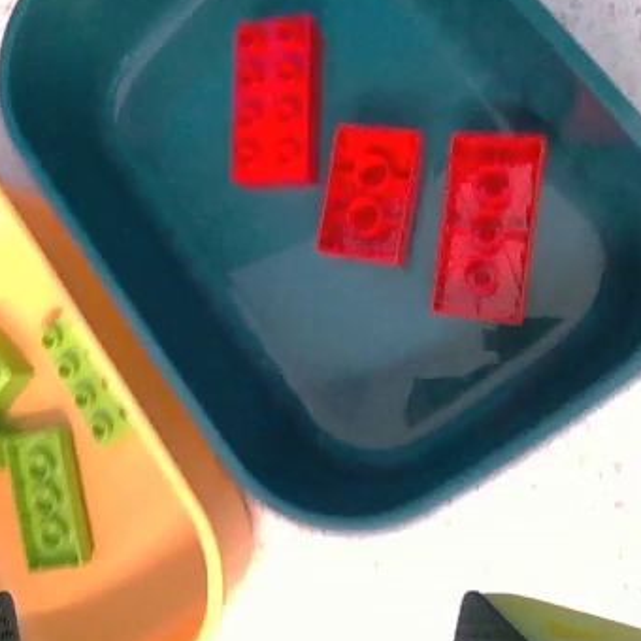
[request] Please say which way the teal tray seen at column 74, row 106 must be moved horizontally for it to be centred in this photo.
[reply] Right
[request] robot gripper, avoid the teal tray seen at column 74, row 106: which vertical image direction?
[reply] Down
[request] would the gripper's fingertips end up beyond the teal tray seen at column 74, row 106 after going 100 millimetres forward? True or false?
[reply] False
